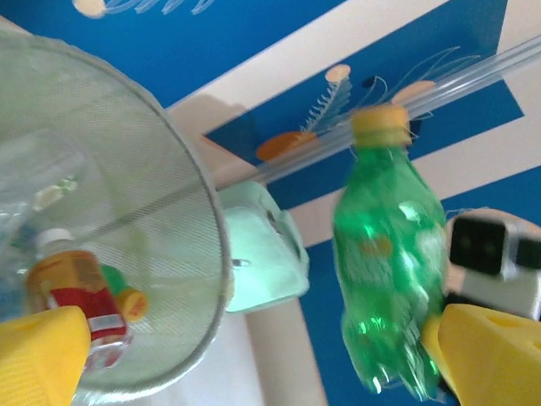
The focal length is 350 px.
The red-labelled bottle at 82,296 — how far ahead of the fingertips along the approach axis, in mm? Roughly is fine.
about 140 mm
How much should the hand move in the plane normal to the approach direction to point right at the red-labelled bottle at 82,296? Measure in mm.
left by 140 mm, down by 119 mm
